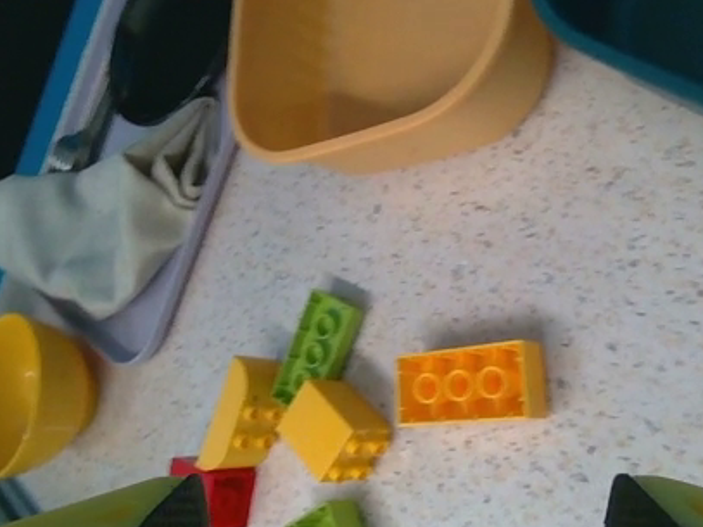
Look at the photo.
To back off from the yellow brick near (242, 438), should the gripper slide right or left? Right
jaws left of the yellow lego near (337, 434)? No
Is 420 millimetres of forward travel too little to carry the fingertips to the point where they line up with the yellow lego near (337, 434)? No
